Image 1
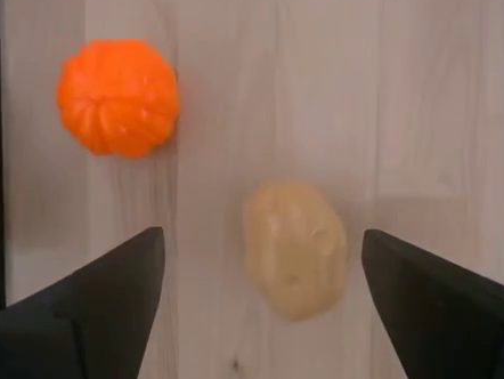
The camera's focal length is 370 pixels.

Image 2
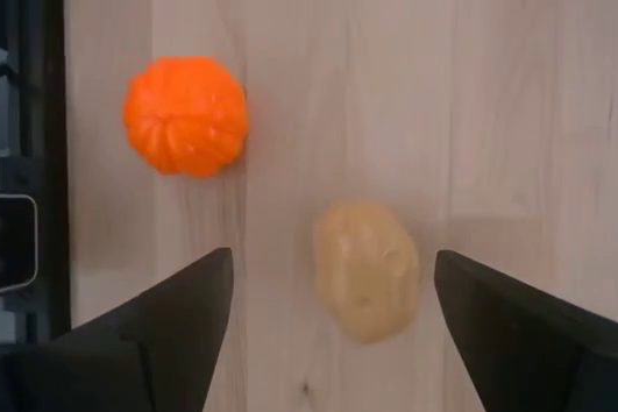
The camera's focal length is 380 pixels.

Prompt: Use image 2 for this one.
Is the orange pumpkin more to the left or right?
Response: Left

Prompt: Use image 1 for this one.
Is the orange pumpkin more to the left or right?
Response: Left

